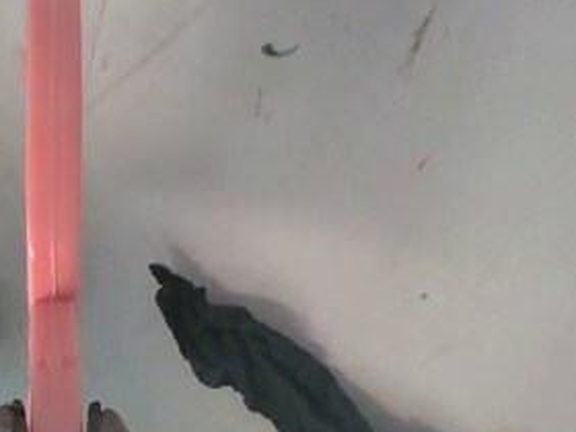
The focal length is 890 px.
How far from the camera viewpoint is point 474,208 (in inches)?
12.35

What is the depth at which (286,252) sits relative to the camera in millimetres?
328

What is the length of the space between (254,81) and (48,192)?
196mm

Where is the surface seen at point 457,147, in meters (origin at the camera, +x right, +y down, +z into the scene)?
(0.052, -0.021, 0.314)

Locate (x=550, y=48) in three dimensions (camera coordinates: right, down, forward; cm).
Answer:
(7.7, -5.0, 30.7)

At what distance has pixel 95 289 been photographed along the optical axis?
34.5cm

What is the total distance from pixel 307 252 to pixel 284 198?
0.02 m

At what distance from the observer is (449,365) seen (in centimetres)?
31.8

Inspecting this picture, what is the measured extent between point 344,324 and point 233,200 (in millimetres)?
59

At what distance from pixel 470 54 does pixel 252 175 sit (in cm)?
8.0

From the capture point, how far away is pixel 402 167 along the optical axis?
318 mm

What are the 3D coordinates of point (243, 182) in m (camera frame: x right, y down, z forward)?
(-0.017, -0.012, 0.329)

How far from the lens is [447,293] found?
12.48 inches

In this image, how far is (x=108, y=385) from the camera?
34.6 centimetres

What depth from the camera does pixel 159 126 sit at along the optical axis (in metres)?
0.34

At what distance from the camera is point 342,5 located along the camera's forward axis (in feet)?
1.05
